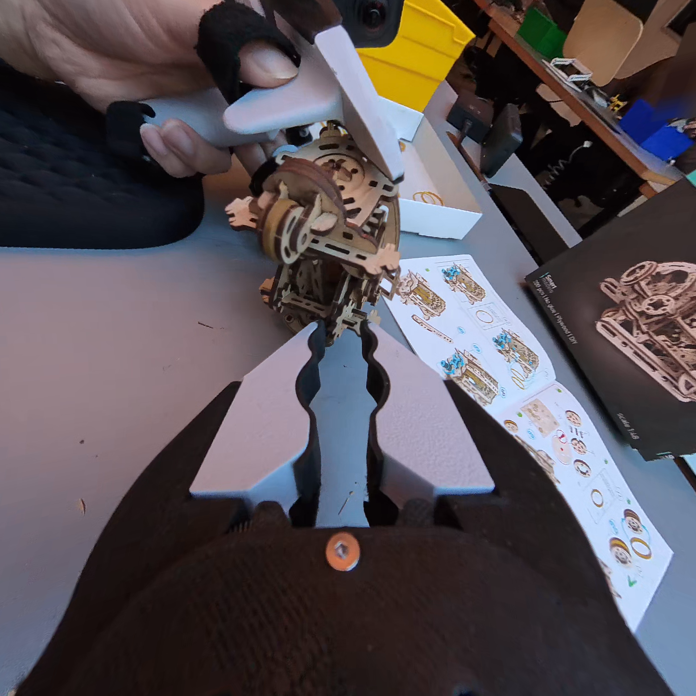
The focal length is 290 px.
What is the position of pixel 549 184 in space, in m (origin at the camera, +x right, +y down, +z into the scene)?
(1.015, -0.824, 1.474)

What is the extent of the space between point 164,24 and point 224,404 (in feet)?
0.54

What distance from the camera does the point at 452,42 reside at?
13.85 inches

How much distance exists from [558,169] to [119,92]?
1836mm

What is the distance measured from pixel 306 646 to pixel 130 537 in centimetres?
3.9

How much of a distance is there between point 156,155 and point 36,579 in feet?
0.64

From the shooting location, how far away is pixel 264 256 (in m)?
0.21

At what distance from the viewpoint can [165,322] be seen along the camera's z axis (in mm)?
165

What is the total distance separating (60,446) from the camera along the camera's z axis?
0.409 ft

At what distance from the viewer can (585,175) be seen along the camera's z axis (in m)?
1.37

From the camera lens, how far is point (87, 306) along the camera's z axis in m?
0.15

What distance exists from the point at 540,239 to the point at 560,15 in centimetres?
326.4

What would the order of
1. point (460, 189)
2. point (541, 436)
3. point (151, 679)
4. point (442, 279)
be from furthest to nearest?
point (460, 189) > point (442, 279) > point (541, 436) > point (151, 679)

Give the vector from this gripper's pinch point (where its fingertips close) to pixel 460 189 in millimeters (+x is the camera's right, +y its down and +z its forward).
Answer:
(126, -162, 169)

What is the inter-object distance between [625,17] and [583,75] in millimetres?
199

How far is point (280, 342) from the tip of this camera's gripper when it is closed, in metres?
0.05

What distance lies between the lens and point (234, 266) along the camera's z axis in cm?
19.9

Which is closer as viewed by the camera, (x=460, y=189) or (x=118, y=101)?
(x=118, y=101)

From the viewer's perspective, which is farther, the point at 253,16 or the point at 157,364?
the point at 157,364

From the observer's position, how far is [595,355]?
0.900ft

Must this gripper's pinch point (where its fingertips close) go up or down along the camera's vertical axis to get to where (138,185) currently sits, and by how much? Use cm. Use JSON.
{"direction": "up", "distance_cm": 8.6}

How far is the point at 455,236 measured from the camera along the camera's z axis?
309mm

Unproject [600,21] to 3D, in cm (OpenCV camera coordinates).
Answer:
(116.4, -150.7, 134.9)

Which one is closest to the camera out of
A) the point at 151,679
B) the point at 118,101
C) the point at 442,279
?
the point at 151,679

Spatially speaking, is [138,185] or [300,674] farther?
[138,185]

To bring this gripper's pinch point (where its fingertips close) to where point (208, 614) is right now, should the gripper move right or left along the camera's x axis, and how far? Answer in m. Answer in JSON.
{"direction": "left", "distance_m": 0.019}

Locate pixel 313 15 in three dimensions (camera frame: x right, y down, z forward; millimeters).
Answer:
(-14, -130, 114)
